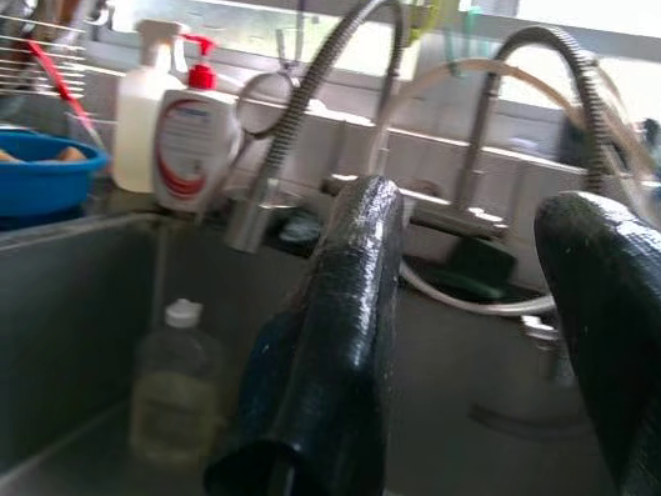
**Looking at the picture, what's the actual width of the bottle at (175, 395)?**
7.8cm

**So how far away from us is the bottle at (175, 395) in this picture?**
48.8cm

